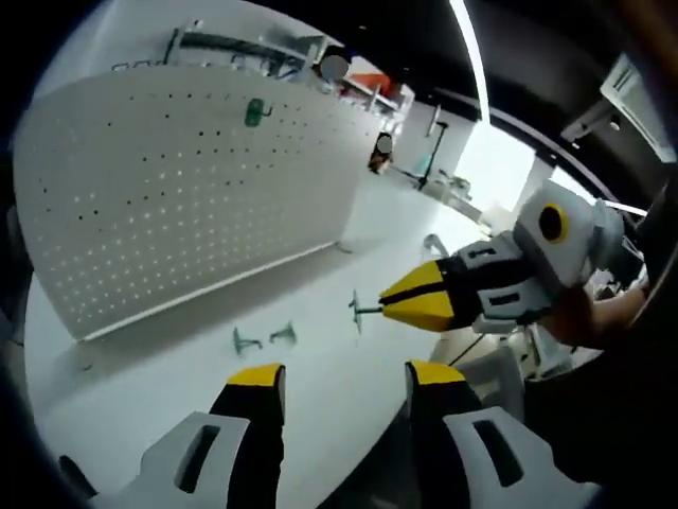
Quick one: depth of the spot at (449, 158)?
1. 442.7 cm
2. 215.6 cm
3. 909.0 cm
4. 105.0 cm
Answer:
1. 442.7 cm
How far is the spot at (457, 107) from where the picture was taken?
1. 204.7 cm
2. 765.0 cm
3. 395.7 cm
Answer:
3. 395.7 cm
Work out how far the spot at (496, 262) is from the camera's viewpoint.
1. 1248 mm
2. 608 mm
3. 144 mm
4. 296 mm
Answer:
3. 144 mm
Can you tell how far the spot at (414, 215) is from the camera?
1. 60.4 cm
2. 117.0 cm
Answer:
2. 117.0 cm
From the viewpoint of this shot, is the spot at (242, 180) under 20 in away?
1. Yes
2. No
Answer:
1. Yes
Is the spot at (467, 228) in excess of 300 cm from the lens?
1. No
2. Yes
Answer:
1. No
